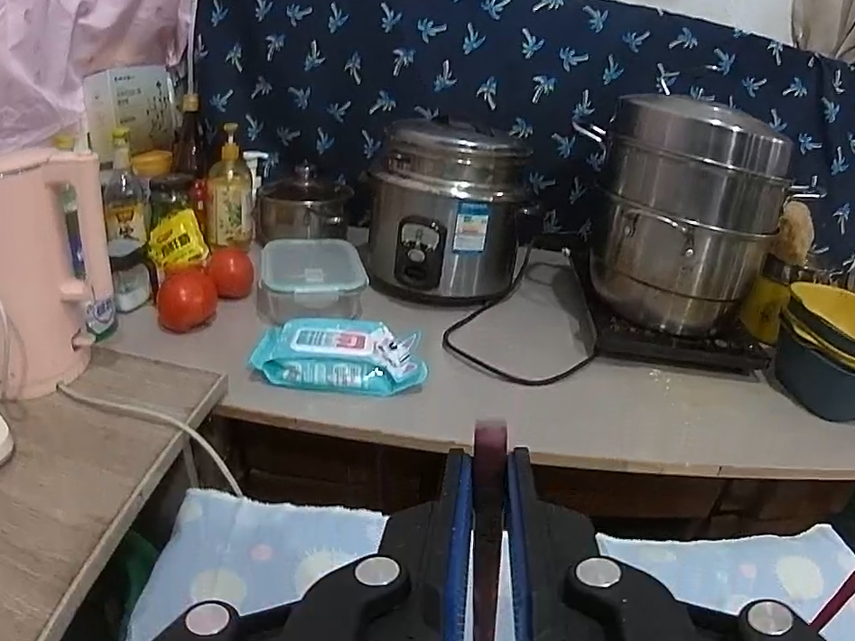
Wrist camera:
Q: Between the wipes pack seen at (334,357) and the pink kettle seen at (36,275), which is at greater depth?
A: The wipes pack.
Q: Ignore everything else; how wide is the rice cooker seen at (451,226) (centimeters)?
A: 22.3 cm.
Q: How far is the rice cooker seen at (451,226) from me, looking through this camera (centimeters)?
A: 78.1 cm.
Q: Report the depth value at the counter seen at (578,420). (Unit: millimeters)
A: 633 mm.
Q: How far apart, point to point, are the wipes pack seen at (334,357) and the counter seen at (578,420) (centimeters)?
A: 28.8 cm.
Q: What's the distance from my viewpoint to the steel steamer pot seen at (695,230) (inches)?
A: 27.3 in.
